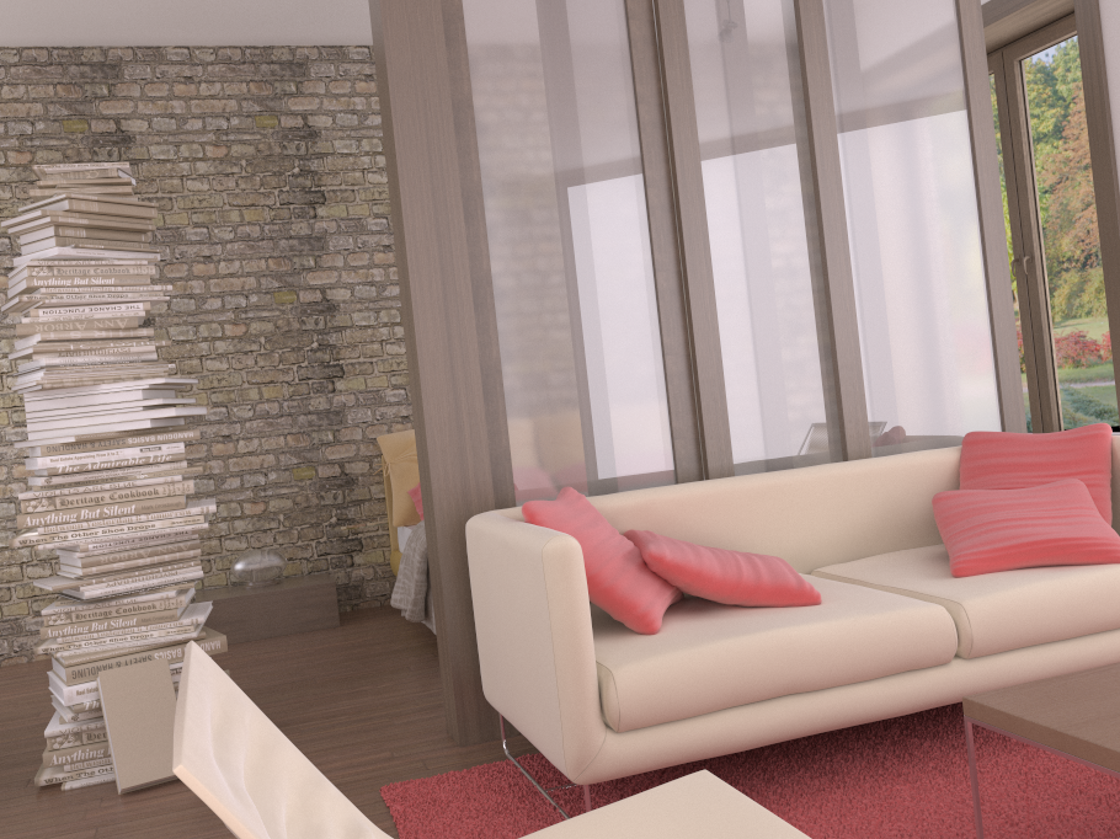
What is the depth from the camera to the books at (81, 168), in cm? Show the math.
Edges: (33, 169), (130, 169)
True size parallel to the image plane ≈ 34.5 cm
Apparent size = 130 − 33 = 97 px
Focal length ≈ 1090 px
Depth = focal length × true size / apparent size = 1090 × 34.5 / 97 = 387.7 cm
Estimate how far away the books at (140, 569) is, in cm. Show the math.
Edges: (65, 573), (200, 561)
True size parallel to the image plane ≈ 47.6 cm
Apparent size = √((200 − 65)² + (573 − 561)²) = 136 px
Depth = focal length × true size / apparent size = 1090 × 47.6 / 136 = 381.5 cm
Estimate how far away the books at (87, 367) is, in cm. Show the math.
Edges: (17, 369), (174, 365)
True size parallel to the image plane ≈ 55.1 cm
Apparent size = √((174 − 17)² + (369 − 365)²) = 157 px
Depth = focal length × true size / apparent size = 1090 × 55.1 / 157 = 382.5 cm
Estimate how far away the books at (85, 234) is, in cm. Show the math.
Edges: (19, 235), (152, 234)
True size parallel to the image plane ≈ 47.0 cm
Apparent size = √((152 − 19)² + (235 − 234)²) = 133 px
Depth = focal length × true size / apparent size = 1090 × 47.0 / 133 = 385.2 cm
